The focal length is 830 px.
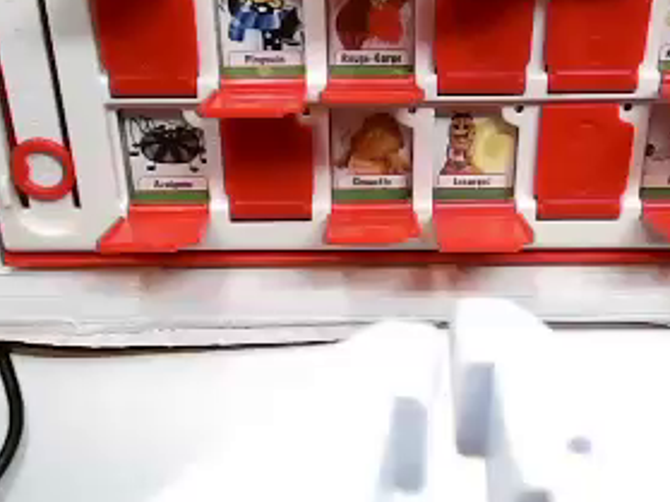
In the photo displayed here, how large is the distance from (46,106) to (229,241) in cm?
6.7

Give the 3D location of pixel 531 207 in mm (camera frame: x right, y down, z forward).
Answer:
(62, -14, 257)

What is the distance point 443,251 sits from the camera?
247 mm

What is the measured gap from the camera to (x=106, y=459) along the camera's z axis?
0.268 metres

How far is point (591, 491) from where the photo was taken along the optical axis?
69 millimetres

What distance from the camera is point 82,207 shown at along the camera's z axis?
262 mm

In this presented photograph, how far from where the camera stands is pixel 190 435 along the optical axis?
0.270m

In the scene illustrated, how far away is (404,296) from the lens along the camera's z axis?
0.270 meters

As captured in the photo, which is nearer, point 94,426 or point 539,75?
point 539,75

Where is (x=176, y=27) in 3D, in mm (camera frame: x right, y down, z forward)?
(-45, -64, 238)

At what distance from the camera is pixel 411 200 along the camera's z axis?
260mm

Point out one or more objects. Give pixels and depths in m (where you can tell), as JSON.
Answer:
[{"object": "red sliding ring", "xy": [44, 171]}, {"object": "animal card", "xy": [481, 150], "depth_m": 0.259}]

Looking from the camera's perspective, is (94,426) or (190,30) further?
(94,426)

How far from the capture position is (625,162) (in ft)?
0.819

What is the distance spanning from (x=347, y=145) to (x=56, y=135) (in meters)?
0.088

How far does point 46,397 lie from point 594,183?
0.188 m
